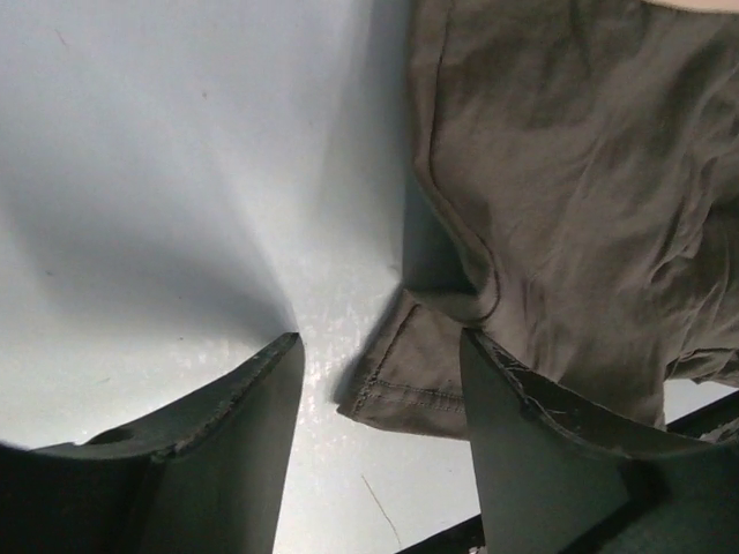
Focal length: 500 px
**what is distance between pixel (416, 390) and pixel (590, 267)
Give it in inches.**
About 3.3 in.

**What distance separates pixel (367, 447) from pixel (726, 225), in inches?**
About 7.2 in.

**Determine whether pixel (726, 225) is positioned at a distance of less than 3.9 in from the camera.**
No.

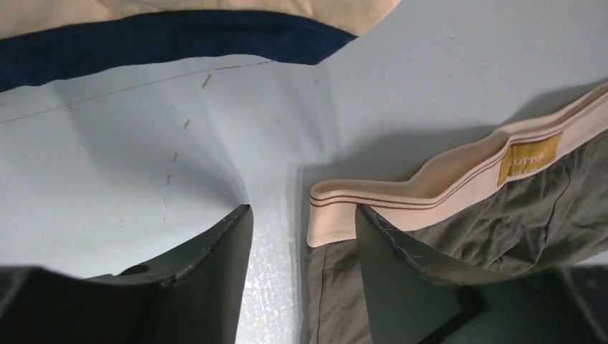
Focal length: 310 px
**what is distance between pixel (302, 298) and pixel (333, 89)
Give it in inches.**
About 5.3 in.

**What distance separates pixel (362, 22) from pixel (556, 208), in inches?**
About 10.6 in.

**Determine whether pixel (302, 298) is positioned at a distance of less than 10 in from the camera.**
Yes.

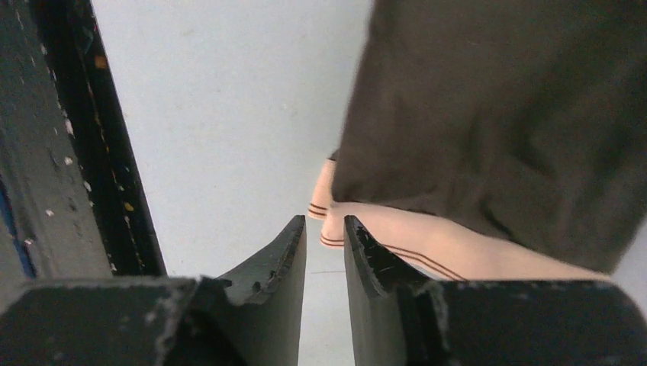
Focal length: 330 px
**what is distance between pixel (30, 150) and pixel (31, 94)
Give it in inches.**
About 1.3 in.

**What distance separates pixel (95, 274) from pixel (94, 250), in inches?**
About 0.7 in.

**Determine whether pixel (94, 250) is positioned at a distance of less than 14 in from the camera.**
Yes.

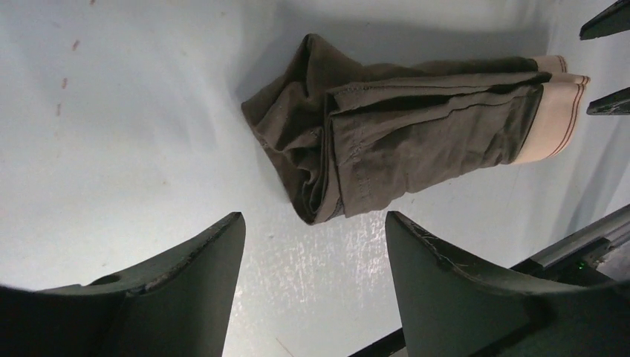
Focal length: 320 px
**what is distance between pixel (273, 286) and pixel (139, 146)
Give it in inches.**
About 5.1 in.

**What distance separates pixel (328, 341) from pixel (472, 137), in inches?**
About 8.2 in.

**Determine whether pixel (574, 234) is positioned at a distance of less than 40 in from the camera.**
Yes.

